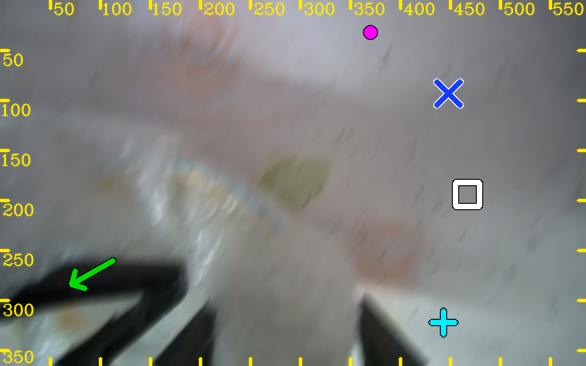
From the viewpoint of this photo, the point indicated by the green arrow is 2.6 inches away.
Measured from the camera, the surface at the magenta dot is 3.8 inches away.
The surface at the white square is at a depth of 3.9 inches.
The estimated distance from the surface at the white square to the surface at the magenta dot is 3.3 inches.
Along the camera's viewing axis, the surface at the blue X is 3.8 inches out.
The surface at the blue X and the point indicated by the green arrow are 6.4 inches apart.
